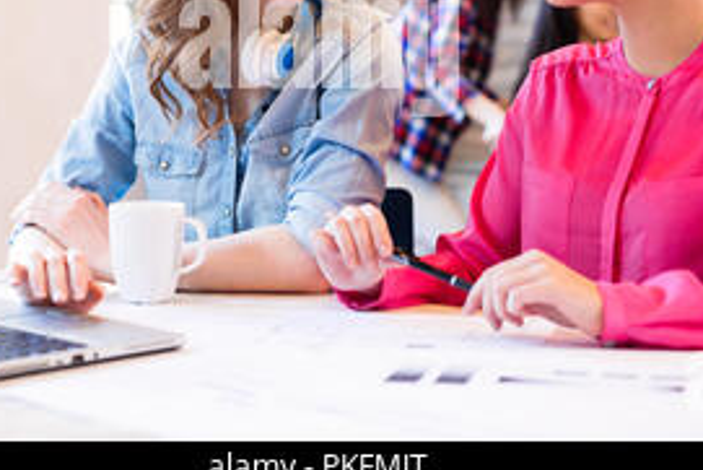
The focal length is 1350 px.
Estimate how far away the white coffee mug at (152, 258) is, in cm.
142.5
